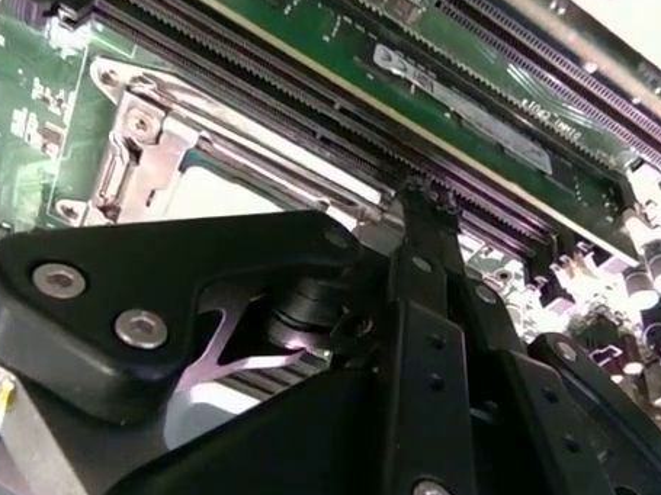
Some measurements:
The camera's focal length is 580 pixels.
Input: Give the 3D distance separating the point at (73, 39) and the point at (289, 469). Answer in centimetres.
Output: Around 13 centimetres
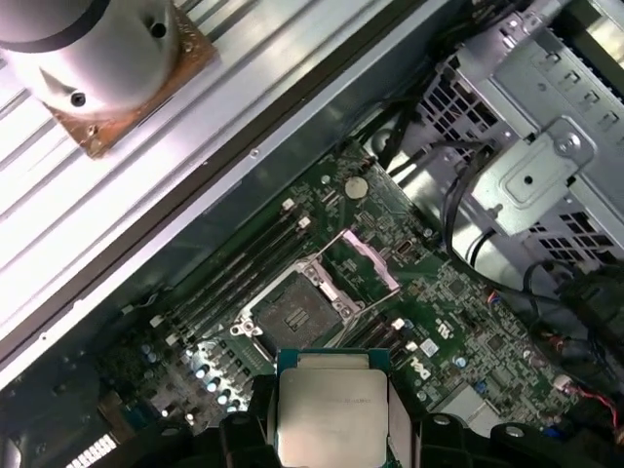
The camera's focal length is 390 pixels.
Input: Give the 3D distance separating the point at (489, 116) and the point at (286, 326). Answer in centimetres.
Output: Around 23 centimetres
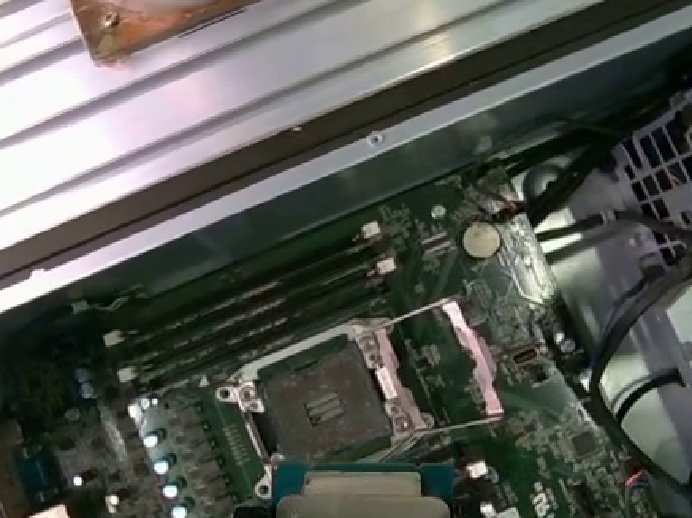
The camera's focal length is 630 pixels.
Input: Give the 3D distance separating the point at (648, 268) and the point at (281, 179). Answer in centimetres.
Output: Around 25 centimetres
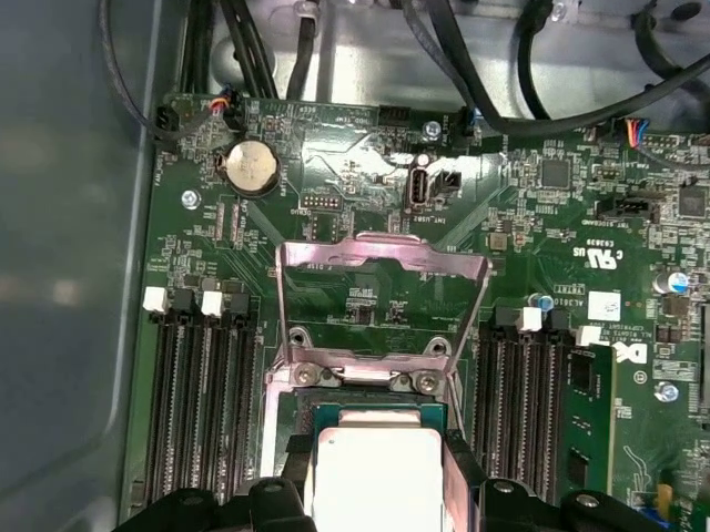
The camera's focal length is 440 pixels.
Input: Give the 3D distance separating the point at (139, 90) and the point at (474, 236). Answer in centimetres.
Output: Around 14 centimetres
